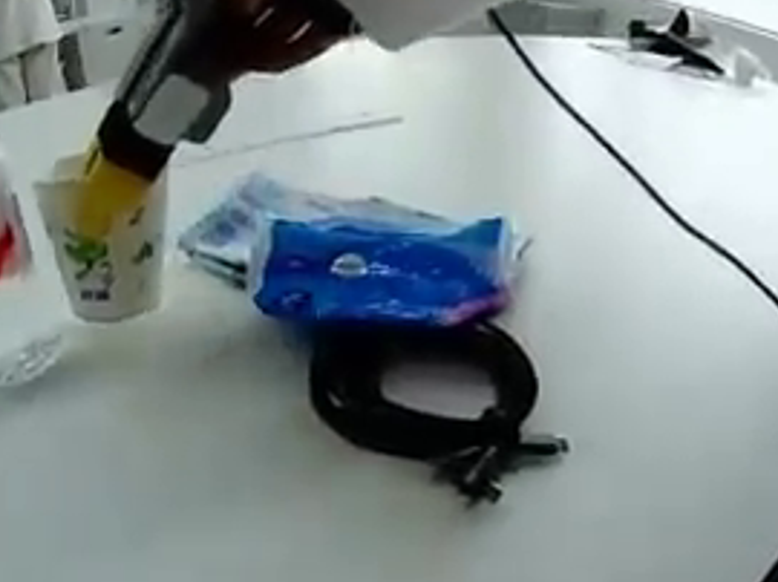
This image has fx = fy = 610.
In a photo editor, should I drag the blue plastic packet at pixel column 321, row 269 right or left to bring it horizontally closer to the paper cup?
left
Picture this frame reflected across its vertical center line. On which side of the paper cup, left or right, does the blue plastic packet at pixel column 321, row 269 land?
left
